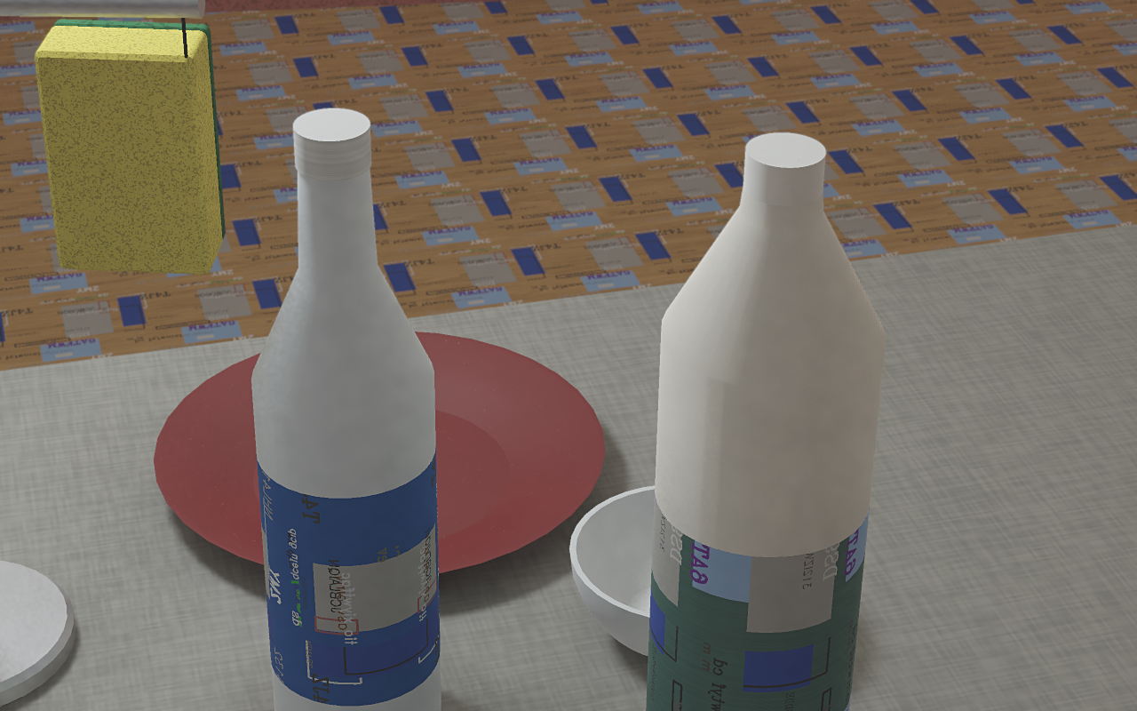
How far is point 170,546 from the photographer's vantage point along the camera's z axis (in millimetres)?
1151

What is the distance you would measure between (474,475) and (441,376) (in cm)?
9.1

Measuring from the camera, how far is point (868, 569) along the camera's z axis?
114.2 cm

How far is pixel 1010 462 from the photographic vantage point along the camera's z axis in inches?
48.30

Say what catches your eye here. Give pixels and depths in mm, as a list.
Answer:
- bottle (764, 455): 863 mm

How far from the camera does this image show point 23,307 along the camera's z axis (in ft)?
9.91

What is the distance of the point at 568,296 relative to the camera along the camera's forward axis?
3067 millimetres

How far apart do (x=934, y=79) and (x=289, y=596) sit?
113.39 inches

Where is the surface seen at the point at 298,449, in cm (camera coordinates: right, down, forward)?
(-11.0, 3.8, 91.9)

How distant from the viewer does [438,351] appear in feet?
4.21

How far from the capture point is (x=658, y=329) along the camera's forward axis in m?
1.34

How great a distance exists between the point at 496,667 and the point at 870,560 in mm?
207

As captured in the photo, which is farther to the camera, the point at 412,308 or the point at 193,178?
the point at 412,308

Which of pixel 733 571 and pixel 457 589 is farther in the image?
pixel 457 589

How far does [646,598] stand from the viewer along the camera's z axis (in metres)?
1.11

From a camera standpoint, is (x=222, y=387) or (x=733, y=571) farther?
(x=222, y=387)

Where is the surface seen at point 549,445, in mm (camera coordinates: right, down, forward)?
(-10, 48, 1214)

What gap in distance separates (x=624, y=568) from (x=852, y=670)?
0.19 m
